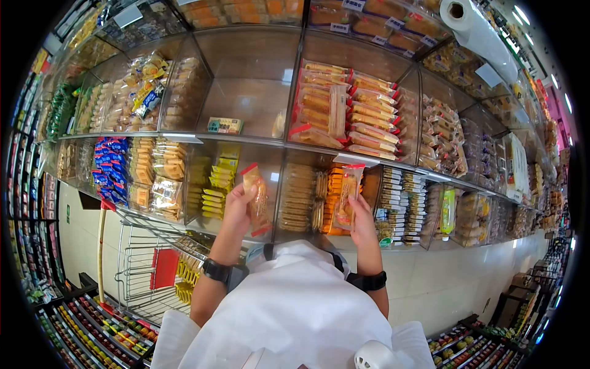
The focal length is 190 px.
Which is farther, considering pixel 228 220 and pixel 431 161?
pixel 431 161

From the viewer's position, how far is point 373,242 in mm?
350

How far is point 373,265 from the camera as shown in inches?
13.85

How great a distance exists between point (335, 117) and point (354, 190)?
18.1 cm

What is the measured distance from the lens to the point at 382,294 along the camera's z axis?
339mm

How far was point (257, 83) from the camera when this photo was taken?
544 millimetres

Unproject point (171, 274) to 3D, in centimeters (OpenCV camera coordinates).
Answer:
(-61.2, 43.1, 73.0)

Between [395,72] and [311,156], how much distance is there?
0.434 m

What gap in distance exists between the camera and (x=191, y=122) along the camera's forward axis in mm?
521

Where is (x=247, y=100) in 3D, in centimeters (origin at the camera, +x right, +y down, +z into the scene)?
(-15.0, -28.9, 55.8)

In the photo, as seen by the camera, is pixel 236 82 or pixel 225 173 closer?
pixel 236 82

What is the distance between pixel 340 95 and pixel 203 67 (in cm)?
43.2

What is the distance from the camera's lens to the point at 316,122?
18.89 inches

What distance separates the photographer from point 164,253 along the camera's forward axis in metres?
0.678

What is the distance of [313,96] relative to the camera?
0.429 metres

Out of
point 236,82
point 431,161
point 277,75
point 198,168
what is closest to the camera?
point 431,161

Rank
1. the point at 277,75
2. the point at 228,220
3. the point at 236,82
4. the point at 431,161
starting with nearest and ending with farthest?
the point at 228,220, the point at 431,161, the point at 277,75, the point at 236,82

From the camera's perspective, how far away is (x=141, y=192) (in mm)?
521

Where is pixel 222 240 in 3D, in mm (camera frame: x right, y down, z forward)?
(-139, 101, 341)

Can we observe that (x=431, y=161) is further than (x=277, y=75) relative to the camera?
No

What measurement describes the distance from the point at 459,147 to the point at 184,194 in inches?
36.02

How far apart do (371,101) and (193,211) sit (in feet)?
2.264

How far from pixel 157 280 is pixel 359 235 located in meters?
0.890
